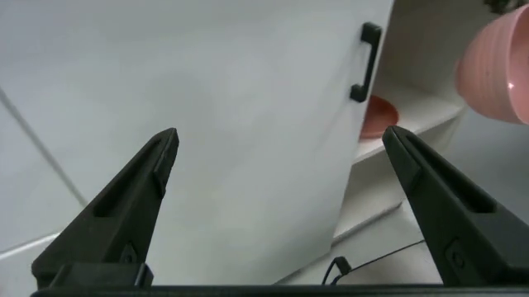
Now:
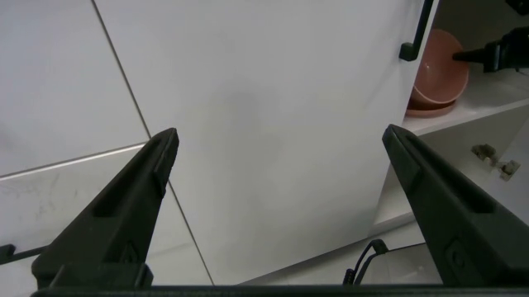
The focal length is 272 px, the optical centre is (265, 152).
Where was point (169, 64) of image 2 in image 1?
[105, 143]
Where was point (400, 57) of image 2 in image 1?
[351, 97]
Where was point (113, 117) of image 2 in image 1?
[40, 207]
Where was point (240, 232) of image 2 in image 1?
[205, 279]
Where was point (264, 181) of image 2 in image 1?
[226, 229]
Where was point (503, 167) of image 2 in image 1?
hidden
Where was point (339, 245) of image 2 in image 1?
[304, 264]
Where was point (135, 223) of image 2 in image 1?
on the gripper
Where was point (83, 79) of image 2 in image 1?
out of view
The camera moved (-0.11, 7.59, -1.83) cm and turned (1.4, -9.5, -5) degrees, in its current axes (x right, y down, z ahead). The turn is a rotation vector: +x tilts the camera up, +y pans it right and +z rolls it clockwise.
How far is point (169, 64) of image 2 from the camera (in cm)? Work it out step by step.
Match in image 1: (105, 143)
Lens distortion: small
Without the rotation = (105, 143) rotated by (-1.4, 9.5, 5) degrees = (162, 139)
Disparity in y = 139 - 64 = 75 px
Pixels from centre = 139 - 152 = -13 px
Depth = (focal length * move down - pixels from centre * move ahead) / disparity = (272 * 7.59 - (-13) * (-1.83)) / 75 = (2064.48 - 23.79) / 75 = 2040.69 / 75 = 27.2 cm
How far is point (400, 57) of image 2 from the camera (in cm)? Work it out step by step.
Match in image 1: (351, 97)
Lens distortion: small
Without the rotation = (351, 97) rotated by (-1.4, 9.5, 5) degrees = (408, 110)
Disparity in y = 110 - 57 = 53 px
Pixels from centre = 110 - 152 = -42 px
Depth = (focal length * move down - pixels from centre * move ahead) / disparity = (272 * 7.59 - (-42) * (-1.83)) / 53 = (2064.48 - 76.86) / 53 = 1987.62 / 53 = 37.5 cm
